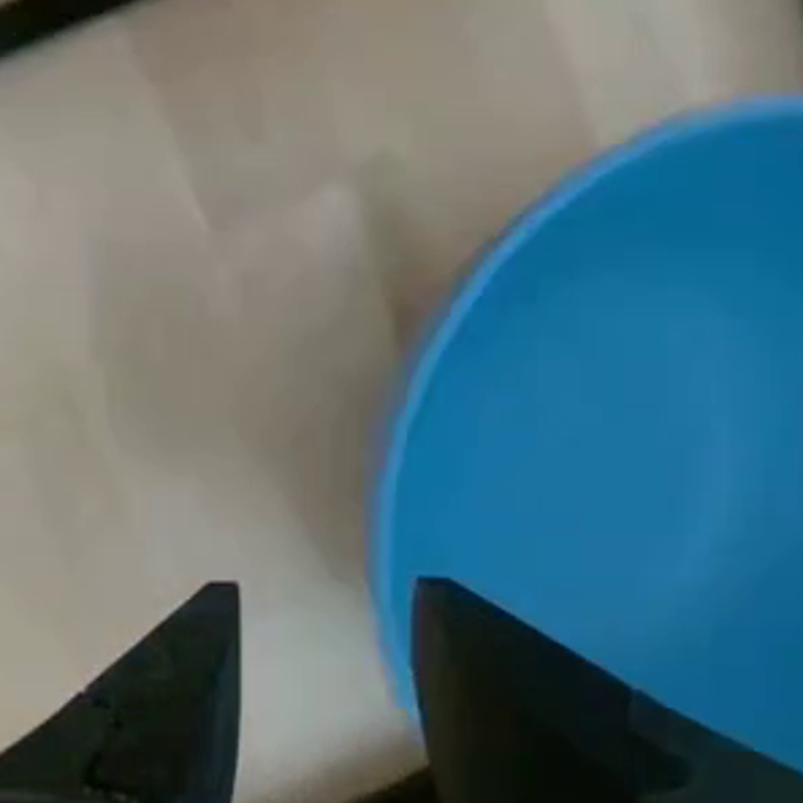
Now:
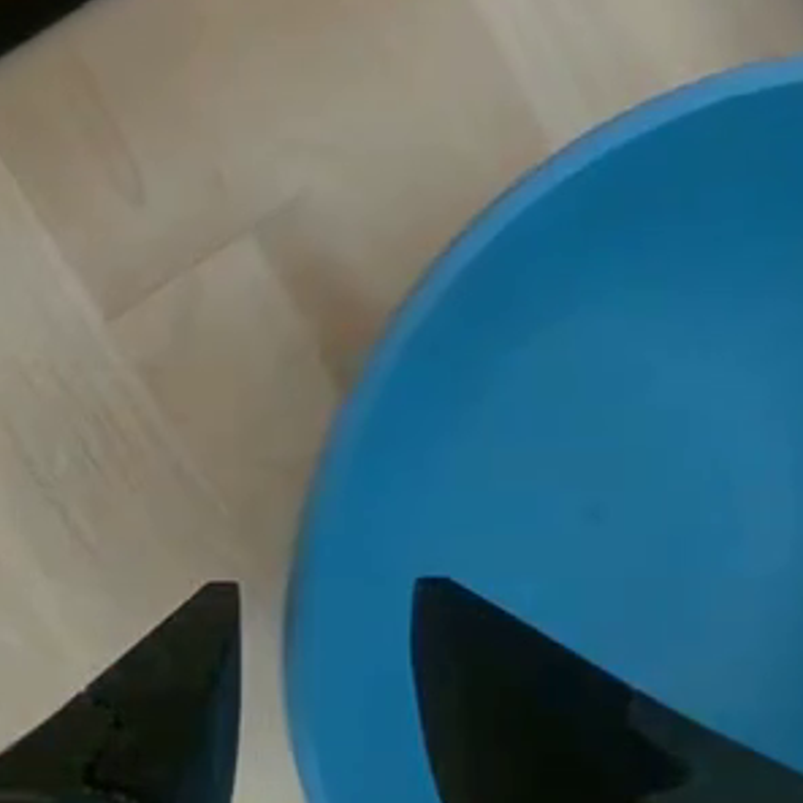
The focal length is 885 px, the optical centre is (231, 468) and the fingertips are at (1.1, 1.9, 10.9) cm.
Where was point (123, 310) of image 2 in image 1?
[229, 228]
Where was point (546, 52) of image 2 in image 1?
[600, 63]
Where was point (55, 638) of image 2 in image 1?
[128, 501]
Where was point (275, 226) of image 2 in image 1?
[366, 180]
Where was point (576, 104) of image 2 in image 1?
[616, 108]
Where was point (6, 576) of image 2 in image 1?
[93, 439]
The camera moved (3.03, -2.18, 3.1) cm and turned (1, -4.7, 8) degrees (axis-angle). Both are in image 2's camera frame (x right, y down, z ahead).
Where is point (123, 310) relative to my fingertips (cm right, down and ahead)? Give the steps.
Same point in image 1: (229, 228)
Lens distortion: small
Without the rotation = (229, 228) rotated by (-1, 4.7, -8) degrees = (269, 242)
Disparity in x = 269 - 123 = 146 px
Pixels from centre = 269 - 231 = 38 px
Depth = (focal length × move right - pixels from centre × move ahead) / disparity = (885 × 3.03 - 38 × 3.1) / 146 = (2681.55 - 117.8) / 146 = 2563.75 / 146 = 17.6 cm
Right of the camera = (x - centre x) × depth / focal length = (123 - 231) × 17.6 / 885 = -2.1 cm
Down from the camera = (y - centre y) × depth / focal length = (310 - 468) × 17.6 / 885 = -3.1 cm
From the fingertips = (right, down, depth) - fingertips = (-2.1, -3.1, 17.6) - (1.1, 1.9, 10.9) = (-3.2, -5.0, 6.7) cm
Between the fingers? no
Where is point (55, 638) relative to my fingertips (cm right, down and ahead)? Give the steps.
Same point in image 1: (128, 501)
Lens distortion: small
Without the rotation = (128, 501) rotated by (-1, 4.7, -8) degrees = (207, 525)
Disparity in x = 207 - 55 = 152 px
Pixels from centre = 207 - 231 = -24 px
Depth = (focal length × move right - pixels from centre × move ahead) / disparity = (885 × 3.03 - (-24) × 3.1) / 152 = (2681.55 - (-74.4)) / 152 = 2755.95 / 152 = 18.1 cm
Right of the camera = (x - centre x) × depth / focal length = (55 - 231) × 18.1 / 885 = -3.6 cm
Down from the camera = (y - centre y) × depth / focal length = (638 - 468) × 18.1 / 885 = 3.5 cm
From the fingertips = (right, down, depth) - fingertips = (-3.6, 3.5, 18.1) - (1.1, 1.9, 10.9) = (-4.7, 1.6, 7.2) cm
Between the fingers? no
